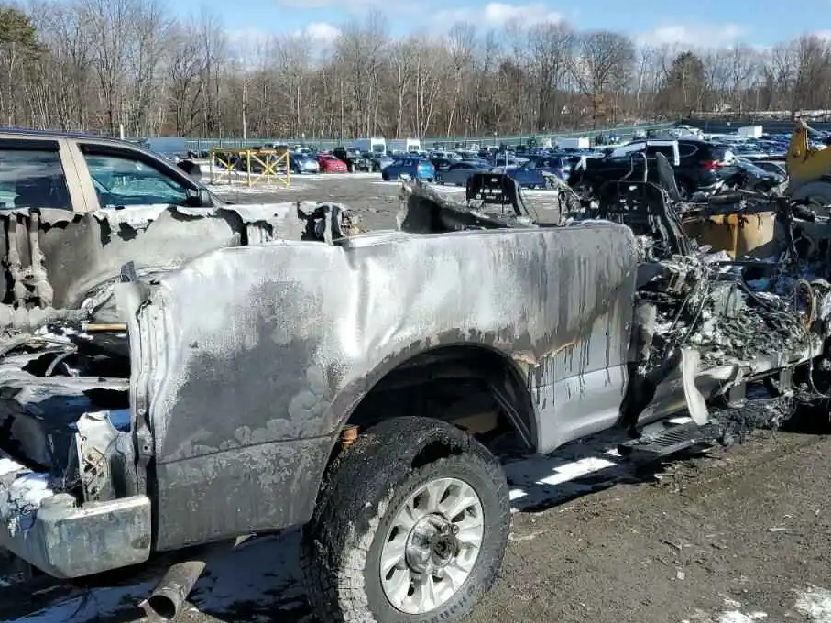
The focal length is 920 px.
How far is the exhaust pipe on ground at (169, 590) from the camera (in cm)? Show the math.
Edge pixels: (199, 559), (154, 616)
Actual size ≈ 22.5 cm
Apparent size = √((199 - 154)² + (616 - 559)²) = 73 px
Distance = focal length · actual size / apparent size = 920 · 22.5 / 73 = 283.6 cm
